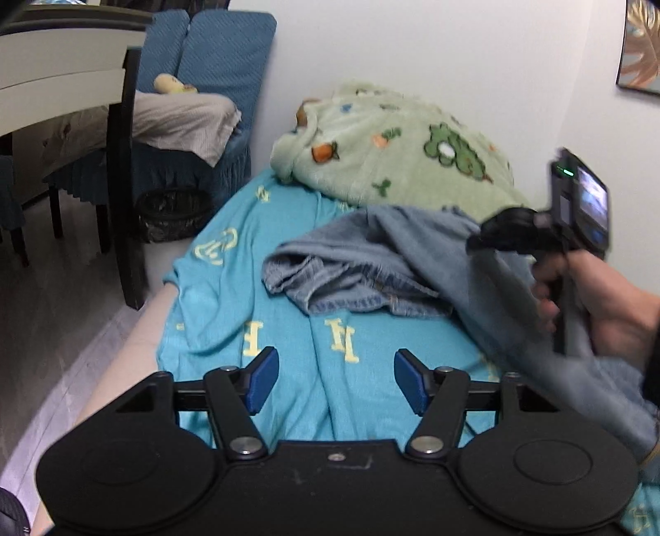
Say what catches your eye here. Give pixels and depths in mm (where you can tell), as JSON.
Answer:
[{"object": "dark table leg", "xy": [123, 185], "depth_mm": 518}, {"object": "pale green fleece blanket", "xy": [392, 149], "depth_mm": 585}, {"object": "black bin", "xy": [173, 214]}, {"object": "turquoise bed sheet", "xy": [230, 288], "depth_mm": 300}, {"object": "blue chair", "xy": [215, 82], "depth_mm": 851}]

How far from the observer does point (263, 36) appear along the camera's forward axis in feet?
2.611

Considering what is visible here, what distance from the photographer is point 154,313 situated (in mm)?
280

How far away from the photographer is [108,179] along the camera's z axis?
1.630 feet

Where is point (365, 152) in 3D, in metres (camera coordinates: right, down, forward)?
(0.055, -0.261, 0.579)

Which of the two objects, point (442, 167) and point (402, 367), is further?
point (442, 167)

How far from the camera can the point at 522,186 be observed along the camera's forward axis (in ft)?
3.679

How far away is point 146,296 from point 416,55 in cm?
120.6

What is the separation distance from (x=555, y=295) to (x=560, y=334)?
0.036 m

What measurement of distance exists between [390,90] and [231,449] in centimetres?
108.0

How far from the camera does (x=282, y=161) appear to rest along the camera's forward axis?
56.0cm

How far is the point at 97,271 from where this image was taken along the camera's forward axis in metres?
0.758

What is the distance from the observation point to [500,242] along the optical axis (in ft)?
0.871

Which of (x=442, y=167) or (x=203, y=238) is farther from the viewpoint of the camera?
(x=442, y=167)

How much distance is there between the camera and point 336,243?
0.390m

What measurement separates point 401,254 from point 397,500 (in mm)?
367

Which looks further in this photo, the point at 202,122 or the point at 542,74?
the point at 542,74

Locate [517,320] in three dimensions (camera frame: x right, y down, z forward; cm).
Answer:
(19.9, 4.3, 29.8)
